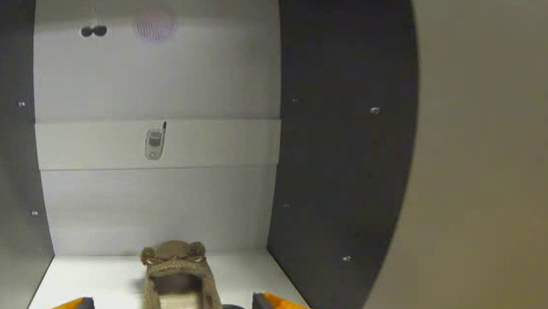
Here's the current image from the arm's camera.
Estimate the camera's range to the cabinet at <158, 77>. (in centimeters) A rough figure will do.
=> 38
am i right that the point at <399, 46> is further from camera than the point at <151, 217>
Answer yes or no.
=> no
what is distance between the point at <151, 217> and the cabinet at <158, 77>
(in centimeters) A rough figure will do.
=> 22
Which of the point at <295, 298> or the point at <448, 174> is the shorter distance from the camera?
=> point at <448, 174>
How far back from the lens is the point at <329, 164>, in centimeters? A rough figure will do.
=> 33
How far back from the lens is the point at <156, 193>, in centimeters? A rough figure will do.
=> 41
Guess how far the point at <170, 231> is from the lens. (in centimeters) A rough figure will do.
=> 43
